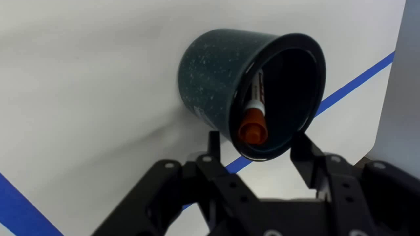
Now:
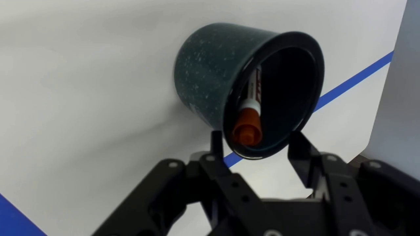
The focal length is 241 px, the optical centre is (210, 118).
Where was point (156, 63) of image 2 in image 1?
[159, 68]
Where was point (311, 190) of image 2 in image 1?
[314, 191]
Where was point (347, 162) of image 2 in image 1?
[352, 164]
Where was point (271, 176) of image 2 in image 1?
[275, 179]
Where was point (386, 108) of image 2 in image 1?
[390, 110]
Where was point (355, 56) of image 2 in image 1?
[356, 58]
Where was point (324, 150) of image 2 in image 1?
[328, 151]
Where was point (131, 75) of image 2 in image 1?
[136, 80]
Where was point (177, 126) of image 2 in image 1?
[181, 130]
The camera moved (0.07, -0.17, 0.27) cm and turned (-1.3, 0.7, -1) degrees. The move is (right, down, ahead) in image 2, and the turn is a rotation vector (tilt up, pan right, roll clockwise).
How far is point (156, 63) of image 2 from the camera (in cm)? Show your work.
Match in image 1: (159, 68)
Lens distortion: small
Corrected for the turn = (159, 68) rotated by (1.3, -0.7, 1) degrees = (157, 61)
Shift in y = 61 - 63 = -2 px, too small to triangulate
Depth by eye ≈ 20.9 cm
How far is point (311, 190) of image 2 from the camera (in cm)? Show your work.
Match in image 1: (314, 191)
Lens distortion: small
Corrected for the turn = (314, 191) rotated by (1.3, -0.7, 1) degrees = (309, 186)
Shift in y = 186 - 190 = -4 px, too small to triangulate
Depth by eye ≈ 49.1 cm
